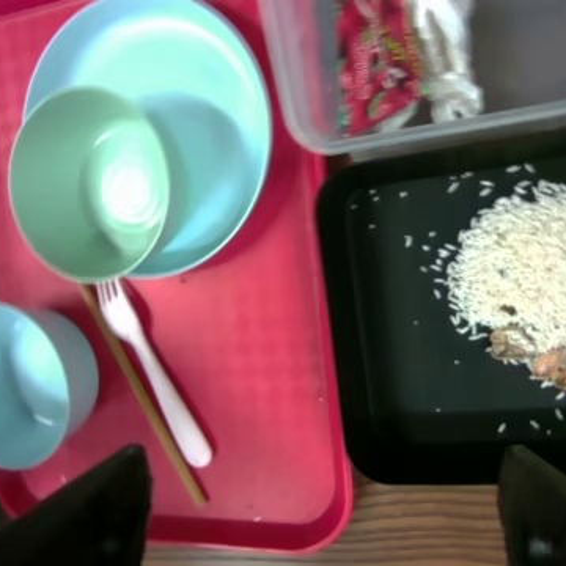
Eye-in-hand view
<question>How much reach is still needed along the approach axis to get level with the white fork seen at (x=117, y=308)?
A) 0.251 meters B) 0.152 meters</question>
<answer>A</answer>
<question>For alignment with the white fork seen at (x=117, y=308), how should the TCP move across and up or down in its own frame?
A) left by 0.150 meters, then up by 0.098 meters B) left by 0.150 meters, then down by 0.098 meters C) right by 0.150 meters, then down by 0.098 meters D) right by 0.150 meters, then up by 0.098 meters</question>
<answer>B</answer>
